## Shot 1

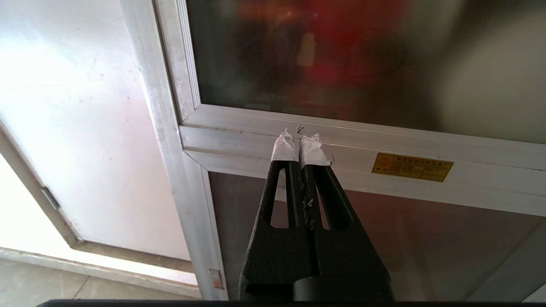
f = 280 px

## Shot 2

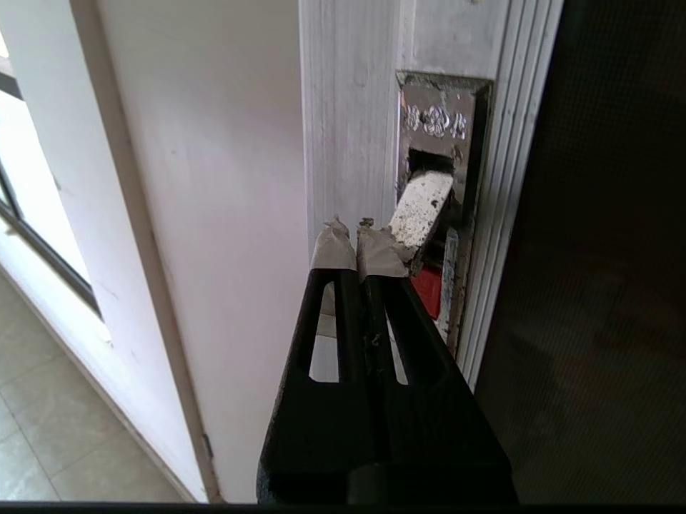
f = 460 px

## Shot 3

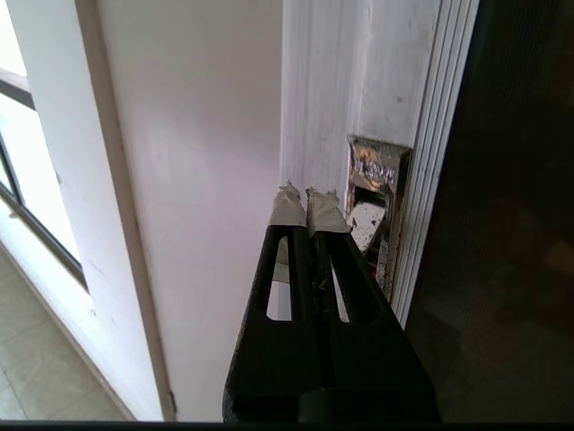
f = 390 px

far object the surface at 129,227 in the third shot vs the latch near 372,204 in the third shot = the surface at 129,227 in the third shot
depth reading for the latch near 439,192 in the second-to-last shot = 5.8 inches
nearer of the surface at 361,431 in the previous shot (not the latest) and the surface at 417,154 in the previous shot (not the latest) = the surface at 361,431 in the previous shot (not the latest)
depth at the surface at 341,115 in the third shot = 7.8 inches
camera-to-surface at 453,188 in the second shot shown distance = 5.9 inches
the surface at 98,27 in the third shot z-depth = 31.3 inches
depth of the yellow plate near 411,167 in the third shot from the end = 14.2 inches
